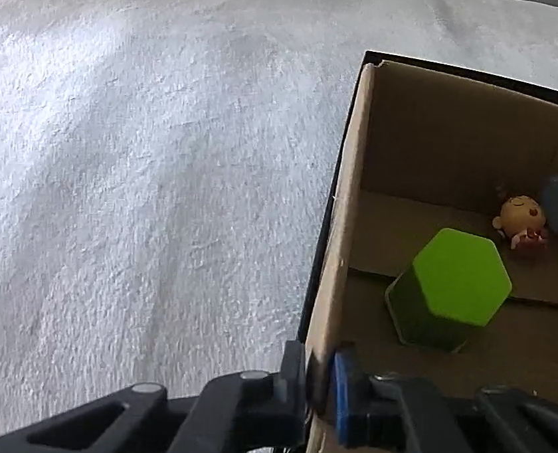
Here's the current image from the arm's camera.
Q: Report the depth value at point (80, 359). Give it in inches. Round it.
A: approx. 9 in
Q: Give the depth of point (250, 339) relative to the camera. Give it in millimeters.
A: approx. 249 mm
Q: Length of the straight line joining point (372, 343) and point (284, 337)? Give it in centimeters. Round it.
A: approx. 5 cm
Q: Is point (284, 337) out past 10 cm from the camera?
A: yes
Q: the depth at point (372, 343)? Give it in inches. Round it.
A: approx. 9 in
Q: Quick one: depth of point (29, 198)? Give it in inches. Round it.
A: approx. 12 in
